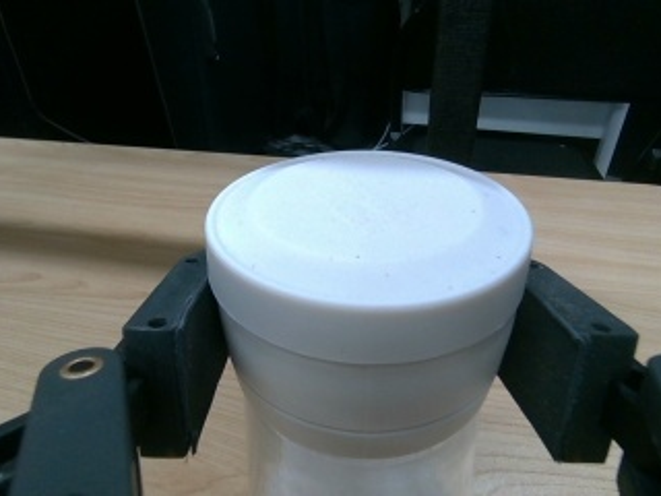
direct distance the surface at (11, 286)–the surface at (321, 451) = 242 millimeters
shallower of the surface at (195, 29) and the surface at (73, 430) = the surface at (73, 430)
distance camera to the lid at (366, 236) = 74 millimeters
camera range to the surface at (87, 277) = 249 millimeters
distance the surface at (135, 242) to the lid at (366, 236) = 242 millimeters
